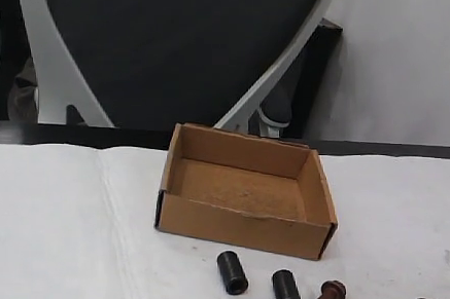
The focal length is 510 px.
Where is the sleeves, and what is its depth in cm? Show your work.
Location: (235, 271)
Opposite edges: (223, 252), (240, 294)
Apparent span = √((240 − 223)² + (294 − 252)²) = 45 px
Real span ≈ 3.7 cm
Depth = focal length × real span ÷ apparent span = 510 × 3.7 ÷ 45 = 41.9 cm
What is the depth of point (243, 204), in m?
0.506
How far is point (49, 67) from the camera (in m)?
0.782
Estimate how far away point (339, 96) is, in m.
1.553
